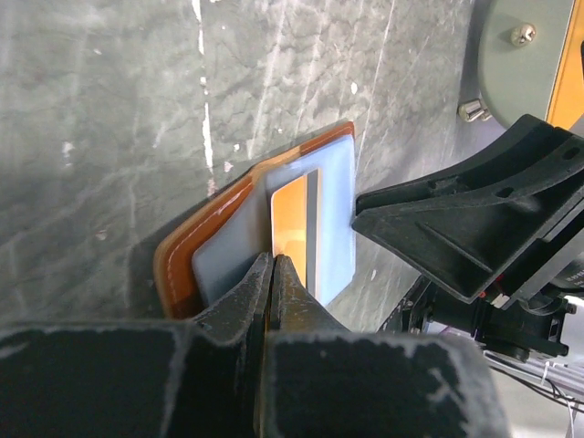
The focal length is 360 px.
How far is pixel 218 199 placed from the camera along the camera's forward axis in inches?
5.46

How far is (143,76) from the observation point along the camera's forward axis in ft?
0.346

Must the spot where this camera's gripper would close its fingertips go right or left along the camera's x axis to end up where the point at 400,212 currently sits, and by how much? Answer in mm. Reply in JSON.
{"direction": "right", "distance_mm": 61}

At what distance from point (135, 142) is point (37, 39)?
0.033 m

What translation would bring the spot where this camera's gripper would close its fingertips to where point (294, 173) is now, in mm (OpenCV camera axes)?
(0, -42, 23)

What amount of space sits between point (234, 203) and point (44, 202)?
0.221ft

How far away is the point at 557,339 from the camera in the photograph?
1.234ft

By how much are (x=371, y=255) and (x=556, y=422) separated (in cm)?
97.9

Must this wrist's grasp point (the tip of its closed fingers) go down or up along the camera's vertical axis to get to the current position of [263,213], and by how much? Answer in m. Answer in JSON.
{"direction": "up", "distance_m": 0.022}

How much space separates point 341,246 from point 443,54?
10.06 inches

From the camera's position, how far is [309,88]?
176 millimetres

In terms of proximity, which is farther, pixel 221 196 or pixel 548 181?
pixel 548 181

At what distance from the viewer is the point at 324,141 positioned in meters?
0.192

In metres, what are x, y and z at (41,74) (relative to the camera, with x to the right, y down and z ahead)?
(-0.060, -0.035, 0.085)

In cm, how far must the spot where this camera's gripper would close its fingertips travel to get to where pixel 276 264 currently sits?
1.7

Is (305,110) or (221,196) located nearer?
(221,196)

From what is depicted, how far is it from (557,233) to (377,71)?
143 millimetres

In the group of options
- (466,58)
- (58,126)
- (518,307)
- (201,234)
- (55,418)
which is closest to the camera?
(55,418)

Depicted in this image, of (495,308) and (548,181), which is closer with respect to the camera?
(548,181)

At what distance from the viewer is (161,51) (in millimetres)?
109

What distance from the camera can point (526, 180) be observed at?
18.1 centimetres

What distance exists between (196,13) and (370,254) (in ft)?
0.731

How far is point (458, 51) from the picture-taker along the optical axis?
0.395 m

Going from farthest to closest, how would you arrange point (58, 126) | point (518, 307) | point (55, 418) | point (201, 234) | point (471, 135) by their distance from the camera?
point (471, 135)
point (518, 307)
point (201, 234)
point (58, 126)
point (55, 418)

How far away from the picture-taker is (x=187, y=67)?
11.7 centimetres

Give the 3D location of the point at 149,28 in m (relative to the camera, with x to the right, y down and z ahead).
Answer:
(-0.042, -0.057, 0.104)

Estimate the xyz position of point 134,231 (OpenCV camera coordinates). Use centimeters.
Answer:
(-5.0, 0.3, 11.3)
